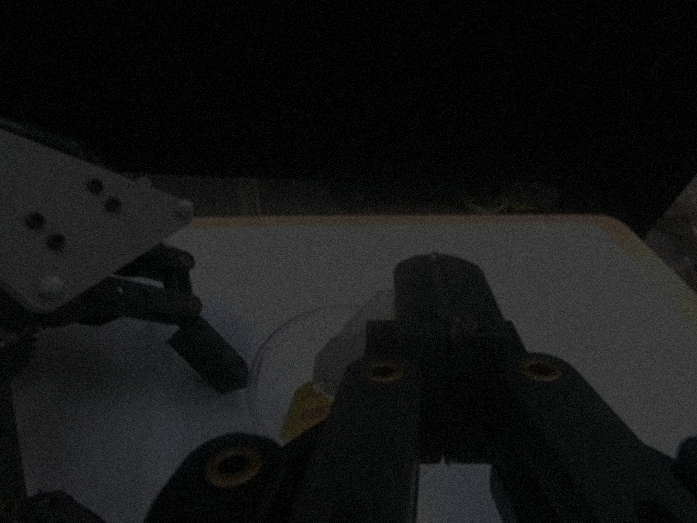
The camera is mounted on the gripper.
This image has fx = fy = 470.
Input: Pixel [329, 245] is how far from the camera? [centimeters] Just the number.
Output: 34.9
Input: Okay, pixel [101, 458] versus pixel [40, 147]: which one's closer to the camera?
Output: pixel [40, 147]
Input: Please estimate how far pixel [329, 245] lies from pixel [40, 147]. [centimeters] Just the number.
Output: 22.6
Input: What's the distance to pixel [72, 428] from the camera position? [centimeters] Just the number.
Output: 22.3
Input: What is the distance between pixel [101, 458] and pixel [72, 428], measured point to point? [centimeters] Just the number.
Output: 2.1
